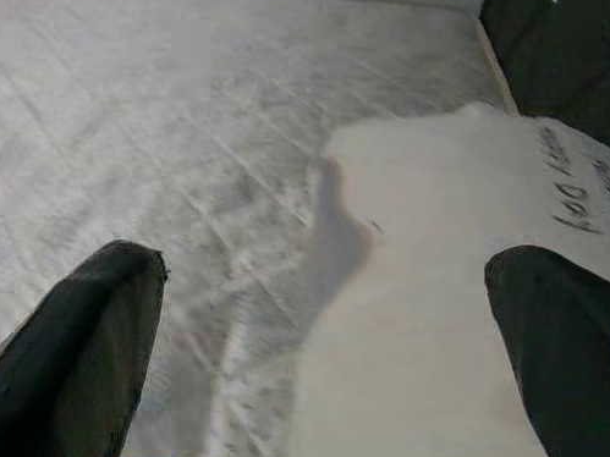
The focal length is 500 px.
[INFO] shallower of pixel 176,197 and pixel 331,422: pixel 331,422
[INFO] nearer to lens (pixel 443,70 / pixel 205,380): pixel 205,380
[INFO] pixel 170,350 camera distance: 45.2 cm
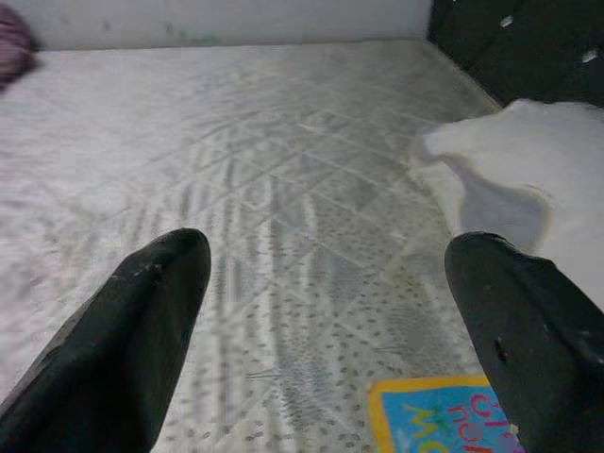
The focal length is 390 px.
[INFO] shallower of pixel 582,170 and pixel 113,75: pixel 582,170
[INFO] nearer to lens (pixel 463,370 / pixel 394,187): pixel 463,370
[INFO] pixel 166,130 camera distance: 84.2 cm
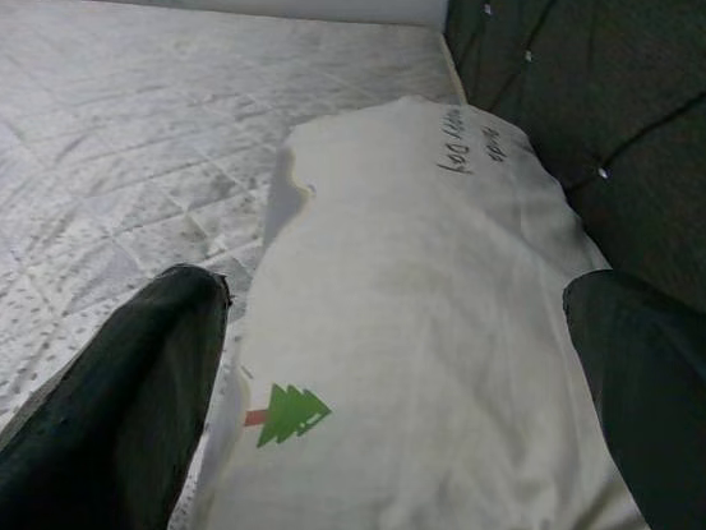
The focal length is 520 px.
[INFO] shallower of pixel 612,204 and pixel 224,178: pixel 612,204
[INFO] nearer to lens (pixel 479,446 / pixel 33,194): pixel 479,446
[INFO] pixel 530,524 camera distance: 27.0 cm
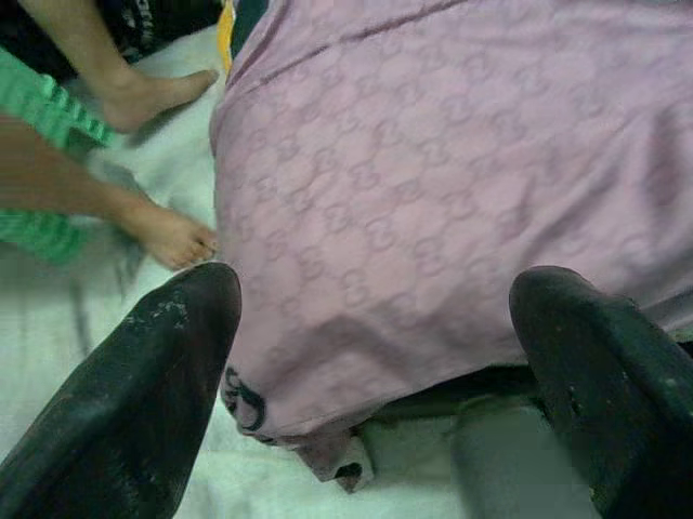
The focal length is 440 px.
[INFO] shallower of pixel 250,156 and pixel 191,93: pixel 250,156
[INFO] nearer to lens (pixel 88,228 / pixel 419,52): pixel 419,52
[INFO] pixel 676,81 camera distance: 17.3 cm
